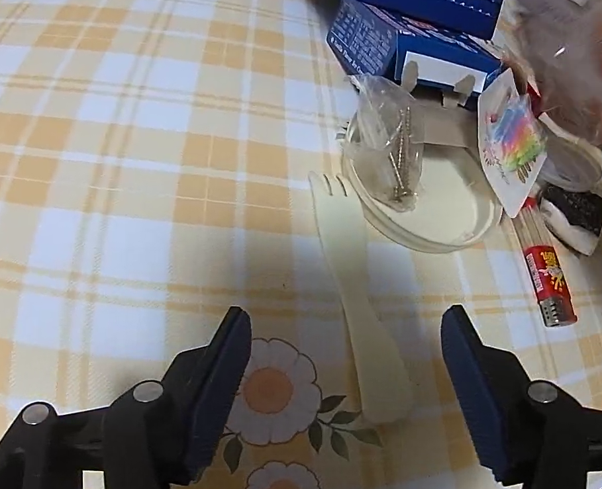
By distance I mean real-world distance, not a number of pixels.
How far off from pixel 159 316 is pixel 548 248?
0.667 feet

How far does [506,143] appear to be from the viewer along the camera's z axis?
0.677 feet

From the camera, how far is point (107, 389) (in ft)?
0.393

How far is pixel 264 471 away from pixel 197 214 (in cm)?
10.1

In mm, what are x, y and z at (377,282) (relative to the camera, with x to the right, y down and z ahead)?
(32, 17, 172)

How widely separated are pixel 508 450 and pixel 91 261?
0.143 m

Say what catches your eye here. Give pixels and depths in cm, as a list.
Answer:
- cream lid (428, 208): 20.2 cm
- red stick wrapper (548, 274): 19.3 cm
- dark wrapper (577, 214): 21.7 cm
- yellow checked cloth (82, 98): 17.2 cm
- cream plastic fork (356, 291): 16.6 cm
- candle card (511, 138): 20.9 cm

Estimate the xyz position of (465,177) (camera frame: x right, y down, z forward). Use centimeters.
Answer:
(9.6, -3.8, 22.3)

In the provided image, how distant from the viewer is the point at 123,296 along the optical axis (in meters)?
0.137

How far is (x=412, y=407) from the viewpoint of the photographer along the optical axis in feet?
0.484

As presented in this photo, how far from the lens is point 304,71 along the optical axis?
229mm

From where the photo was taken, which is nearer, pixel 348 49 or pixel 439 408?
pixel 439 408

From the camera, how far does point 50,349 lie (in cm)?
11.9

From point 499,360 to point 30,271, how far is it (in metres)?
0.154

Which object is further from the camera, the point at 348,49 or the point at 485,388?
the point at 348,49

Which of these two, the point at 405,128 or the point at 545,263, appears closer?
the point at 405,128

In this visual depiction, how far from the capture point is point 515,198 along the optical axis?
20.2cm

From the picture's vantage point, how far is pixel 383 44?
19.5 cm
